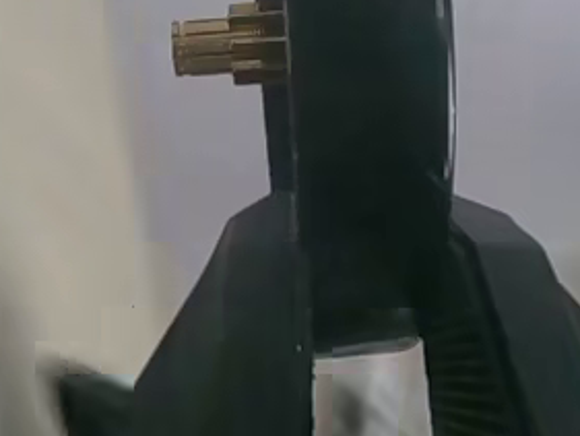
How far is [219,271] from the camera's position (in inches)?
3.13

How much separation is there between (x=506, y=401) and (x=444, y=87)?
0.100 feet

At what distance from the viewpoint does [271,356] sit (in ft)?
0.226

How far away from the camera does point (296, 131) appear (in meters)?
0.079

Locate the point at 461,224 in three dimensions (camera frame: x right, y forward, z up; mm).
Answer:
(17, 85, -1)

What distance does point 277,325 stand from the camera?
0.072 meters

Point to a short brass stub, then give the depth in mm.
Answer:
(228,40), 106 mm

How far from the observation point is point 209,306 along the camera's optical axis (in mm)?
75

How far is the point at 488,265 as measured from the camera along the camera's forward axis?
78 mm

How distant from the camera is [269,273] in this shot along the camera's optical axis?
7.9cm

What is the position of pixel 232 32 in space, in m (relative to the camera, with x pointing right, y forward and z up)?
(-0.008, 0.106, 0.025)

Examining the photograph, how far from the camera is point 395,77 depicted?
79 mm
